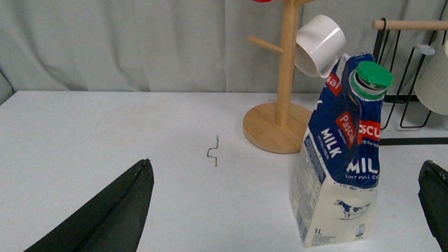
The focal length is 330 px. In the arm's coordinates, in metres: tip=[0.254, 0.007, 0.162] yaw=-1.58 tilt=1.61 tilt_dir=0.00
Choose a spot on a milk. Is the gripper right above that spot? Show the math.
Milk: at (340, 155)
Spot straight below the gripper: below the image
Gap right in the image ≈ 0.080 m
Gap up in the image ≈ 0.165 m
Image right, in the arm's axes = (cos(yaw), sin(yaw)) = (cos(-1.58), sin(-1.58)) = (-0.009, -1.000)
Image up, in the arm's axes = (-sin(yaw), cos(yaw)) = (1.000, -0.009)
Move = gap right × image right + gap up × image up = 0.080 × (-0.009, -1.000) + 0.165 × (1.000, -0.009) = (0.164, -0.081) m
Goal = tip + move = (0.254, 0.007) + (0.164, -0.081) = (0.418, -0.074) m
Distance to move = √(0.164² + (-0.081)²) = 0.183 m
Lined up (within 0.02 m)? 0.183 ≥ 0.02, so no
